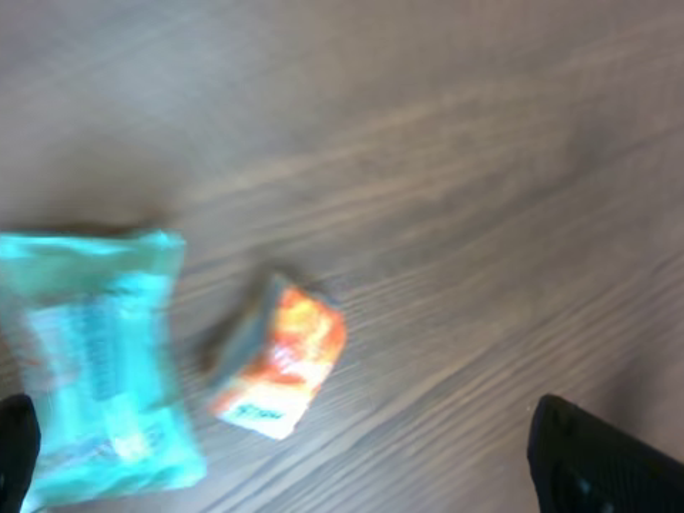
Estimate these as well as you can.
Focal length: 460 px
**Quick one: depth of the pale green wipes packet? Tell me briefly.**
203 mm.

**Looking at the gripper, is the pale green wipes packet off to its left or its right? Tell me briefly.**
My answer: left.

